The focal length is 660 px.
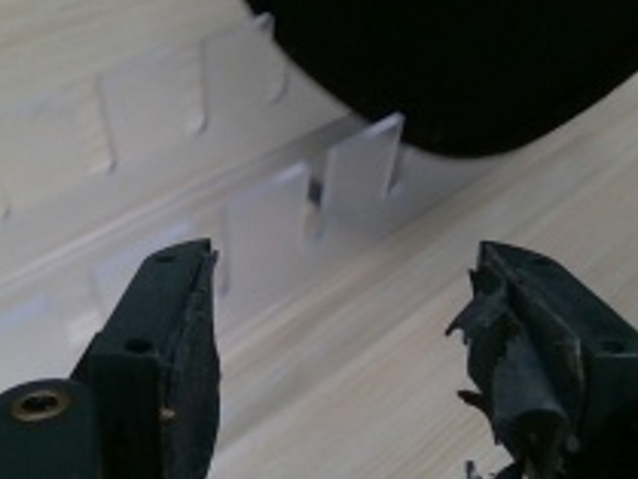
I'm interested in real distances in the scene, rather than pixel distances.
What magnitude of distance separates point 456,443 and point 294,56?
14.3 cm

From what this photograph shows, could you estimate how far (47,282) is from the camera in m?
0.227

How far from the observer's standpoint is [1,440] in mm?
61

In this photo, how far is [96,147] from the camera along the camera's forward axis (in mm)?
222

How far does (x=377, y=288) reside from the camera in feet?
0.822

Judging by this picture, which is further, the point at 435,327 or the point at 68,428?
the point at 435,327

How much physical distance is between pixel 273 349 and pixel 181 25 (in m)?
0.200

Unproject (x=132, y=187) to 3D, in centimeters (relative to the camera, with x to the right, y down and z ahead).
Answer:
(-6.9, -1.9, 24.2)

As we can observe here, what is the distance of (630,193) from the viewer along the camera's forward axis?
309mm

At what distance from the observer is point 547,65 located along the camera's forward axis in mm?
181

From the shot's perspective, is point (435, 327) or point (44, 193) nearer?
point (44, 193)

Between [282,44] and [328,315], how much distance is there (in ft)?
0.323

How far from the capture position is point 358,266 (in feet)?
0.839

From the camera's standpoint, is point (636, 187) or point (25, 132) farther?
point (636, 187)

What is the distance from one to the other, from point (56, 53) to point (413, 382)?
9.03 inches

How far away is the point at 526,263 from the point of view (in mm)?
99

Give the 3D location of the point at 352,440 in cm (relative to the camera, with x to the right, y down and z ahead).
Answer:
(1.0, 6.4, 20.9)
